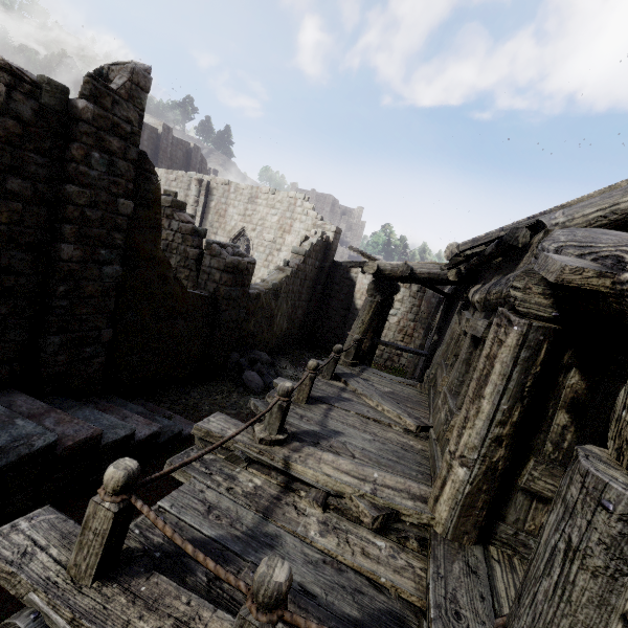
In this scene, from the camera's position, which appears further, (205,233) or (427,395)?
(205,233)

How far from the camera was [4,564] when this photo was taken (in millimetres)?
2004

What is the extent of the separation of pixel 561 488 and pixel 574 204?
321cm

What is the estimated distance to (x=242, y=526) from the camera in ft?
9.67

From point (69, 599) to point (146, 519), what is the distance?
788mm

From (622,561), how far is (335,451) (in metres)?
3.28

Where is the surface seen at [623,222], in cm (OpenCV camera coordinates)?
(294, -87, 327)

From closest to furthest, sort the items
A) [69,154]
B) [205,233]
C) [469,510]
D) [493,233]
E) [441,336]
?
1. [469,510]
2. [493,233]
3. [69,154]
4. [441,336]
5. [205,233]

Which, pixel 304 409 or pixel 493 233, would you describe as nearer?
pixel 493 233

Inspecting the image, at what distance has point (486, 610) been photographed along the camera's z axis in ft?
8.45

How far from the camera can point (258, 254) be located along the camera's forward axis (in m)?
22.0

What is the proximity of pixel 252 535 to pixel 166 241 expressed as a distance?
1188 centimetres

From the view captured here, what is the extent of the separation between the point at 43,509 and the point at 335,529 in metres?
2.46

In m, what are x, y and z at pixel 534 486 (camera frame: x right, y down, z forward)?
(2.09, 1.64, 3.21)

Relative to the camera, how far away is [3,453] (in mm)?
4243

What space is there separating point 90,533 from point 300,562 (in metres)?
1.64

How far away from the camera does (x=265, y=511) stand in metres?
3.22

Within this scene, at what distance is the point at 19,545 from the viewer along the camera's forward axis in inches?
84.7

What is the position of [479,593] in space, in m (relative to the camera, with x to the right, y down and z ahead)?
(1.34, 2.27, 2.70)

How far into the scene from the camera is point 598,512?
1.38 metres

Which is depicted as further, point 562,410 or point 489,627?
point 562,410

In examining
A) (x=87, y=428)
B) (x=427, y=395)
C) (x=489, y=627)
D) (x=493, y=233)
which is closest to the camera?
(x=489, y=627)

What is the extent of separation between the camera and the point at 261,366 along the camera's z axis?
12.8 metres
